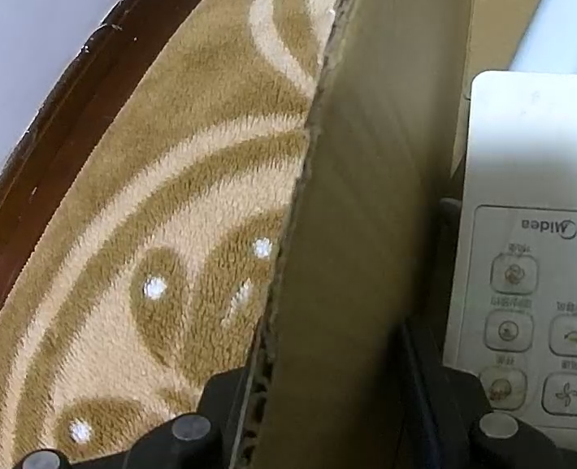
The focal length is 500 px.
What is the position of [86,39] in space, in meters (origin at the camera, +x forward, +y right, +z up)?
(0.957, -0.441, 0.406)

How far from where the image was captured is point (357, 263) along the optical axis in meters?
0.094

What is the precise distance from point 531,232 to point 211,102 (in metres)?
0.186

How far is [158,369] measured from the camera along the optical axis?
20.5 cm

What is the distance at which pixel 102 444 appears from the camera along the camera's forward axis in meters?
0.200

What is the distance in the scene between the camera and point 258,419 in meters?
0.067

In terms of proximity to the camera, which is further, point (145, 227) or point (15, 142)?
point (15, 142)

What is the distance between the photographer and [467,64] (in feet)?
0.602

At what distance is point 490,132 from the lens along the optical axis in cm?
13.0

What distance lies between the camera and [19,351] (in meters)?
0.241

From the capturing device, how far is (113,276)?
23.4 centimetres

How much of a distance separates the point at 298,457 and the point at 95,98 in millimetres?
1070

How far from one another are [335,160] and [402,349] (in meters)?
0.047

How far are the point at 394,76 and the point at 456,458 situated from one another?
76mm

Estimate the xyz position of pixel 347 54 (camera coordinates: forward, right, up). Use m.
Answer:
(0.079, 0.009, 0.030)

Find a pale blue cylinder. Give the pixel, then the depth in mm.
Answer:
[563, 31], 146 mm

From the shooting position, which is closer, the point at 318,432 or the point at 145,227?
the point at 318,432

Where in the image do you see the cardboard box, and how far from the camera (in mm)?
(348,193), 86 mm

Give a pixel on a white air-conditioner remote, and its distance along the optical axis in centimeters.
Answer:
(547, 242), 11.5 centimeters

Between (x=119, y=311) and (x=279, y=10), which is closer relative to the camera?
(x=119, y=311)
